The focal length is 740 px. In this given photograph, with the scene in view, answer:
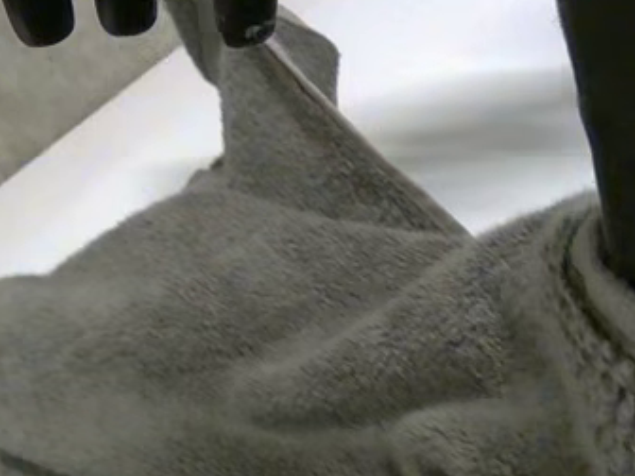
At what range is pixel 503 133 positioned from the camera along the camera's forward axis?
405 millimetres

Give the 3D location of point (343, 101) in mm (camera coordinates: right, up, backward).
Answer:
(17, 96, -527)

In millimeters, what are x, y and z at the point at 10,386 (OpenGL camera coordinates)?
(-137, -66, -320)

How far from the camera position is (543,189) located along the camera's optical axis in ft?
1.145

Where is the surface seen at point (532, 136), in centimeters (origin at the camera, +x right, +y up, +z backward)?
(10.9, 5.2, -39.0)

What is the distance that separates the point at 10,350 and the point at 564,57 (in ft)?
1.124

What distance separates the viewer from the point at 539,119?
401 millimetres

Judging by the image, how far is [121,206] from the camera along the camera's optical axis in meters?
0.539

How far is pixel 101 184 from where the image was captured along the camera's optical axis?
0.597m

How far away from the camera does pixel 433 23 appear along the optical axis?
572 millimetres

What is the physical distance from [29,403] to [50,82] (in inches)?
19.95

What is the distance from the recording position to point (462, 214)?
0.359 meters

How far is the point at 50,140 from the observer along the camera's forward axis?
747 millimetres

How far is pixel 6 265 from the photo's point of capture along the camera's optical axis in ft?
1.782
